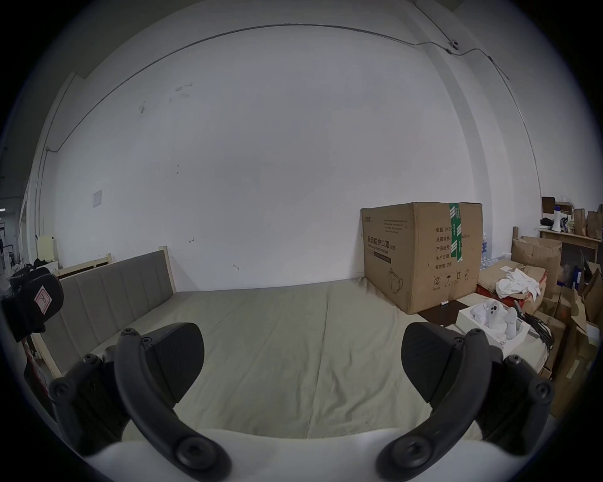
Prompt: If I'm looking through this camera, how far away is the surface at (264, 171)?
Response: The scene depth at the surface at (264, 171) is 114.8 centimeters.

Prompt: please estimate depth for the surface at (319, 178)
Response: Along the camera's viewing axis, the surface at (319, 178) is 117.1 centimeters out.

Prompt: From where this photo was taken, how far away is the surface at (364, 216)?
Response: The surface at (364, 216) has a depth from the camera of 118.2 centimeters.

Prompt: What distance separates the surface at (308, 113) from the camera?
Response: The distance from the camera to the surface at (308, 113) is 110.3 centimeters.

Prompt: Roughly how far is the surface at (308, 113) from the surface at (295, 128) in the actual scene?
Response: The surface at (295, 128) lies at a distance from the surface at (308, 113) of about 17.2 centimeters.

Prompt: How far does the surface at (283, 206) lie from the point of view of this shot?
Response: From where the picture was taken, the surface at (283, 206) is about 118.4 centimeters away.

